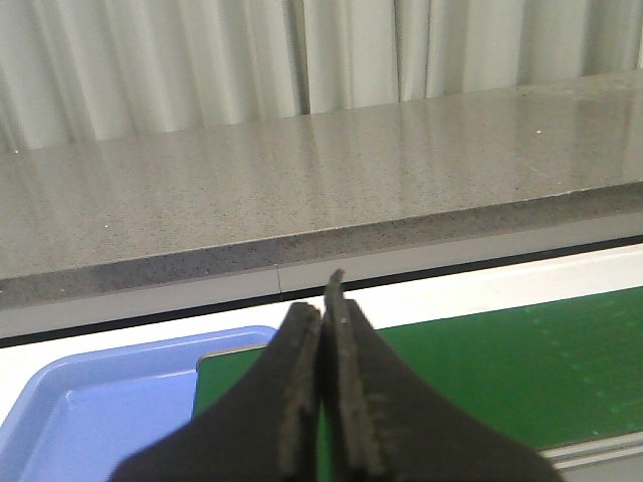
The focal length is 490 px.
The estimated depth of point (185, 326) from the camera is 23.8 inches.
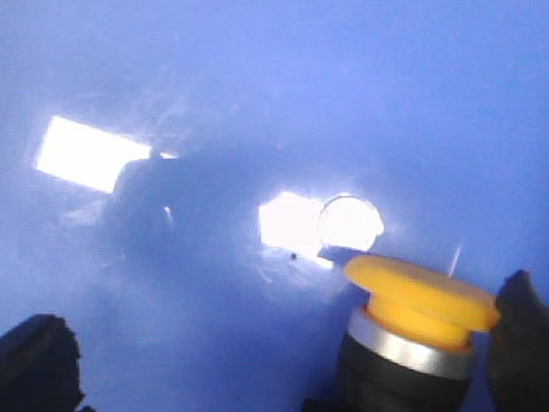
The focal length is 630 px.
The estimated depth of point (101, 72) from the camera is 6.1 inches.
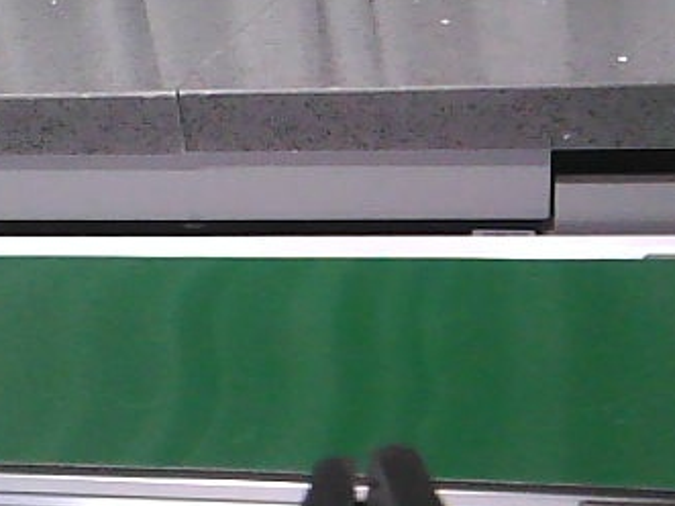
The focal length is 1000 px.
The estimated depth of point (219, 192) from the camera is 24.9 inches.
